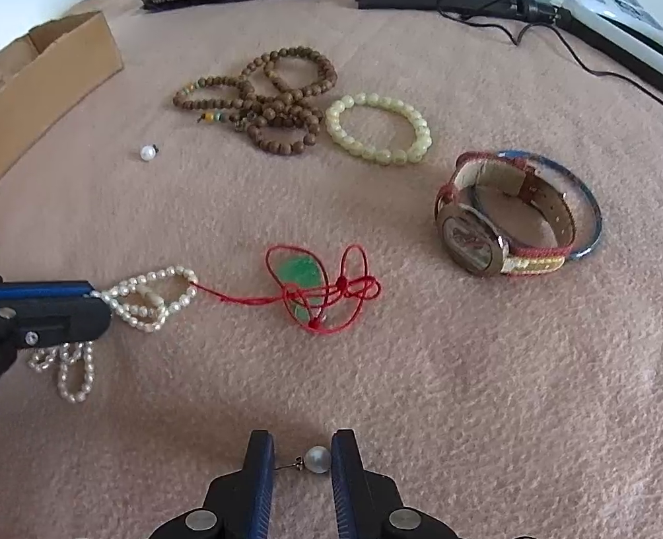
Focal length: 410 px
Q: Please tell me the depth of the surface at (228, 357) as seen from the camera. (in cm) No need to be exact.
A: 14cm
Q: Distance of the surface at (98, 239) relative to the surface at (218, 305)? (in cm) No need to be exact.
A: 8cm
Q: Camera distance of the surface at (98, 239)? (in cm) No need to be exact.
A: 18cm
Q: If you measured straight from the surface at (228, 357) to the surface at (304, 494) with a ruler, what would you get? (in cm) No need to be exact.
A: 6cm
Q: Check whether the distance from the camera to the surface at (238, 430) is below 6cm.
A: nope
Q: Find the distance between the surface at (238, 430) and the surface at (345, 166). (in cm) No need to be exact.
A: 13cm
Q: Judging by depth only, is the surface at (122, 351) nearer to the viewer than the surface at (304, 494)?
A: nope
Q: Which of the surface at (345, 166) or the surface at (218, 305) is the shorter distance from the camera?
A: the surface at (218, 305)
